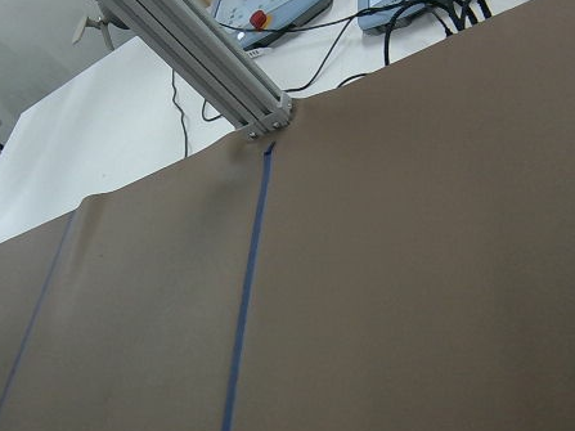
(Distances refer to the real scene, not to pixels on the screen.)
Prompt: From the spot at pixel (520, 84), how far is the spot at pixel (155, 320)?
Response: 16.5in.

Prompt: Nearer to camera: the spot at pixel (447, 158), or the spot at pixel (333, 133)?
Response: The spot at pixel (447, 158).

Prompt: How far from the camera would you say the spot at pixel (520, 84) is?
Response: 19.3in.

